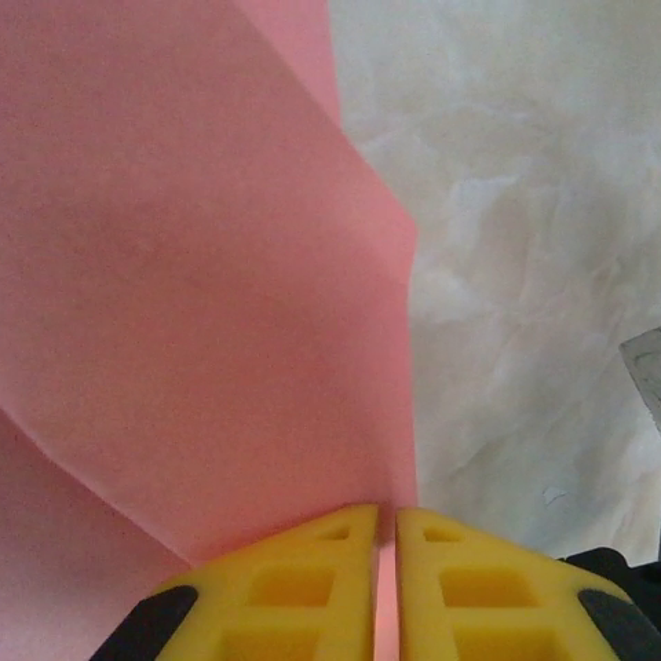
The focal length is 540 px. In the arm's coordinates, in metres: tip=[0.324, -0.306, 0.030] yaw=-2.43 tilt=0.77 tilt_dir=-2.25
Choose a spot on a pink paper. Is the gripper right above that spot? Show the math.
Pink paper: at (172, 276)
Spot straight below the gripper: (336, 497)
Error right in the image ≈ -0.027 m
Error up in the image ≈ 0.048 m
Image right, in the arm's axes = (cos(yaw), sin(yaw)) = (cos(-2.43), sin(-2.43)) = (-0.757, -0.653)
Image up, in the arm's axes = (-sin(yaw), cos(yaw)) = (0.653, -0.757)
Move = error right × image right + error up × image up = -0.027 × (-0.757, -0.653) + 0.048 × (0.653, -0.757) = (0.052, -0.019) m
Target = tip + move = (0.324, -0.306) + (0.052, -0.019) = (0.376, -0.325) m
Length of the move = √(0.052² + (-0.019)²) = 0.055 m
Lined up (within 0.02 m)? 0.055 ≥ 0.02, so no
